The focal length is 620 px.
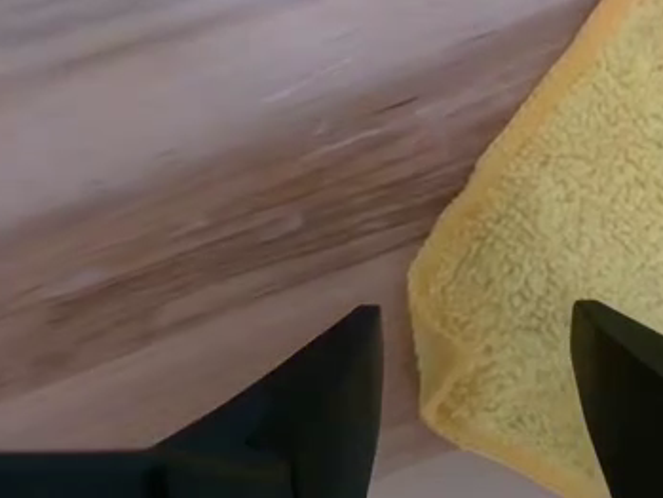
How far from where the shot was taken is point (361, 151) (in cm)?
11.4

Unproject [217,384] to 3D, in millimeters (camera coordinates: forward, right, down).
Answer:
(122, -21, 26)

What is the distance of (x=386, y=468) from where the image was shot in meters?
0.127

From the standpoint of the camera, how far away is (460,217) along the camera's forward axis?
11.7cm

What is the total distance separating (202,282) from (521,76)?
7.1cm

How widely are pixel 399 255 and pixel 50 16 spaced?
0.073 meters

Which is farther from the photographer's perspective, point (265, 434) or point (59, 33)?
point (59, 33)

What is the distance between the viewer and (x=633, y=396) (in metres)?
0.077

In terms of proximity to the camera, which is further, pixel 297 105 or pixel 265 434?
pixel 297 105

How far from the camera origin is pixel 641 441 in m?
0.076

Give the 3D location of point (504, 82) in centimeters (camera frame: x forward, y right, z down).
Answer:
(11.2, 3.3, -3.2)

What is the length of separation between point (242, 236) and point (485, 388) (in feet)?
0.187

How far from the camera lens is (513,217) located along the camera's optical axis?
11.7cm

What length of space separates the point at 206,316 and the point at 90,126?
0.039 meters

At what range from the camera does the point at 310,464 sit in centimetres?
6.4

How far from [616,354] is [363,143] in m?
0.058

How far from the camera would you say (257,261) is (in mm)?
118

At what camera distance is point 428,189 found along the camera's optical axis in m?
0.116

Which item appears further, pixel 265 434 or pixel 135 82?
pixel 135 82

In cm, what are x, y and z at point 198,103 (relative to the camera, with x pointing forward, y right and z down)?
(11.2, -2.3, -2.6)

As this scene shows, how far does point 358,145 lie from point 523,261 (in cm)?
4.0
